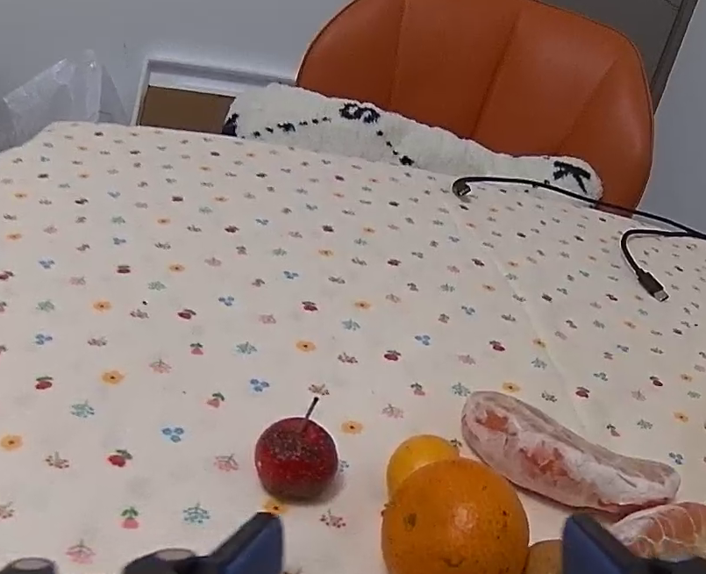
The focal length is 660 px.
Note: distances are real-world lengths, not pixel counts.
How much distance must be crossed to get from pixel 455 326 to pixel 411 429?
3.18 inches

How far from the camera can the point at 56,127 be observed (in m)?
0.435

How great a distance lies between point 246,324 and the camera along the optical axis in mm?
272

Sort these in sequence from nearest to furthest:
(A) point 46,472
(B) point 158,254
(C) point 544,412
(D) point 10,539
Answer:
1. (D) point 10,539
2. (A) point 46,472
3. (C) point 544,412
4. (B) point 158,254

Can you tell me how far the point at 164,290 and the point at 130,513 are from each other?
0.408ft

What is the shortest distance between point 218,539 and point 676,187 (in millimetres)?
1654

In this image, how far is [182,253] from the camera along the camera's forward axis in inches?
12.36

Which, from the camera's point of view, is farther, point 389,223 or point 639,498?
point 389,223

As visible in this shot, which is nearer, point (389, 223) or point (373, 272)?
point (373, 272)

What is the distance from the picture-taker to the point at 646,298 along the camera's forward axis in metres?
0.395

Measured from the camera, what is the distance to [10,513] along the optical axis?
0.164 m

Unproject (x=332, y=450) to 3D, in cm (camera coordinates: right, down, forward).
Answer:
(-0.7, 5.0, 19.7)

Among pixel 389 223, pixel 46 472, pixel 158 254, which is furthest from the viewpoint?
pixel 389 223

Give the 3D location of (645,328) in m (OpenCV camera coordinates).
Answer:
(0.169, 0.021, 0.352)

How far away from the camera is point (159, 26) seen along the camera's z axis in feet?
4.989

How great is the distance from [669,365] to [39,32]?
169.2cm

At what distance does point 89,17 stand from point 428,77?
3.554ft

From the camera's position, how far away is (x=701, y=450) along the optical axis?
25.9 cm

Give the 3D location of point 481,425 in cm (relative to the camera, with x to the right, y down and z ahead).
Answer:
(4.5, 4.8, 22.3)

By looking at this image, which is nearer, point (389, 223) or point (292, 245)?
point (292, 245)

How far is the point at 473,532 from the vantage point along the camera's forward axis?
155mm

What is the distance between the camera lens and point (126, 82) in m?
1.575

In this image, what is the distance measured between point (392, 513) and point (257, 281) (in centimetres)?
16.1
